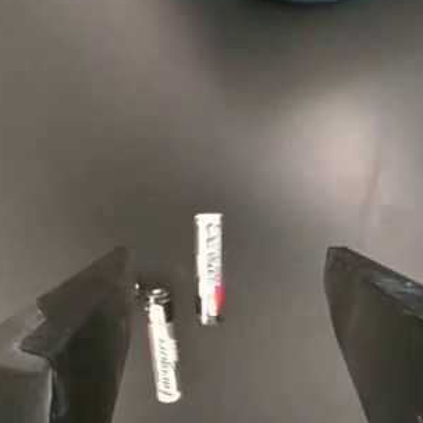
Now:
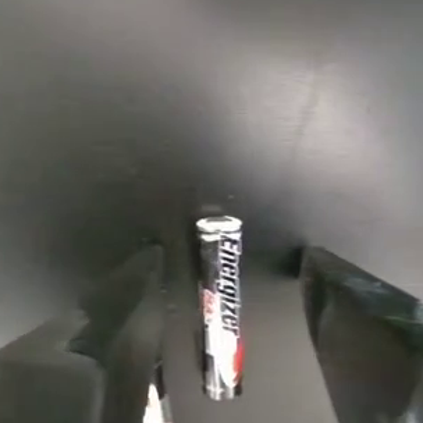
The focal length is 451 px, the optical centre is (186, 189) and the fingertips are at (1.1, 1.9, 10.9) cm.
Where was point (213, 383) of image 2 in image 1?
[202, 313]
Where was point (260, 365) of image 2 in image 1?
[242, 305]
